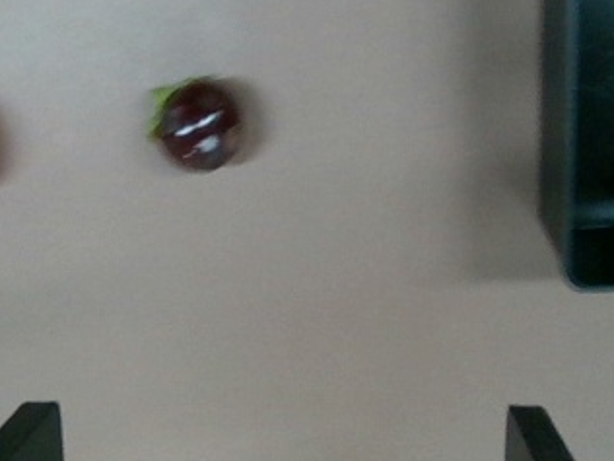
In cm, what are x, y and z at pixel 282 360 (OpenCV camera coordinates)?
(-1.8, 9.7, 58.3)

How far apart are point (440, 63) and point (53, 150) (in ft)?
0.930

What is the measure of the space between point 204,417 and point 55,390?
0.118 m

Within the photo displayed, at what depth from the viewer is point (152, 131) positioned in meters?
0.499

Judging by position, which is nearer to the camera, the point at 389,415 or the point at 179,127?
the point at 179,127

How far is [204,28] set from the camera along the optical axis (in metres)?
0.515

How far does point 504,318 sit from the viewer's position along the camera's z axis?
56.2 cm

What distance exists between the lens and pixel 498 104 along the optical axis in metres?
0.518

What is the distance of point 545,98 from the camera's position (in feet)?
1.684

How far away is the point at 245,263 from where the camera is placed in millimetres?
562

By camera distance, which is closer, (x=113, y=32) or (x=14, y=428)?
(x=14, y=428)

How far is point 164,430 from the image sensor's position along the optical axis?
0.606m

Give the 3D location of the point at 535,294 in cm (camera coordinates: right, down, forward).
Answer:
(16.8, 4.6, 55.6)

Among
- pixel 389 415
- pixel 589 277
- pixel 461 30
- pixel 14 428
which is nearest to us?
pixel 14 428

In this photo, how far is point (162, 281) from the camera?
1.871ft

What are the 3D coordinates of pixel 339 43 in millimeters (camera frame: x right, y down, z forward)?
(22, -130, 513)

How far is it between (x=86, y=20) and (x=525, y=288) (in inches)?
14.53

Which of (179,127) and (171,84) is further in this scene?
(171,84)

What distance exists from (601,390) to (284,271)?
256mm

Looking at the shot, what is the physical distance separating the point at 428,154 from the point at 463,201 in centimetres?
4.3

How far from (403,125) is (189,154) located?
0.151 meters

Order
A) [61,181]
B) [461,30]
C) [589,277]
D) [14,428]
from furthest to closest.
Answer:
[61,181]
[461,30]
[589,277]
[14,428]

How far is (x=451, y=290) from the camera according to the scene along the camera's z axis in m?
0.559
